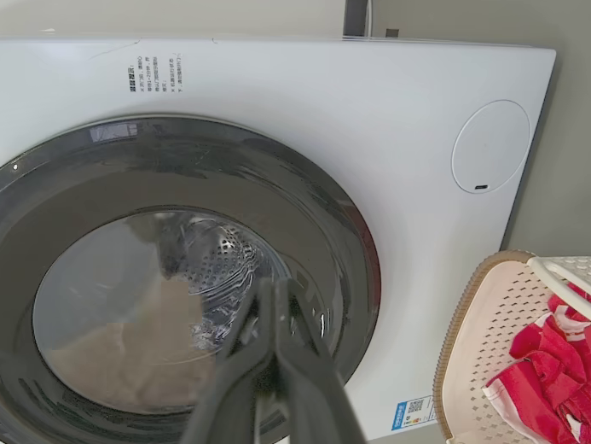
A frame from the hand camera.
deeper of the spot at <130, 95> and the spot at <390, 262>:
The spot at <390, 262>.
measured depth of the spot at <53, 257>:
367 millimeters.
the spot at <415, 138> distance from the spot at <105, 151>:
293 millimeters.
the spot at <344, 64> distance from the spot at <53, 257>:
311 millimeters.
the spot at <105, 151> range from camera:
334 millimeters.
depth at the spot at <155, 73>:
359 millimeters.
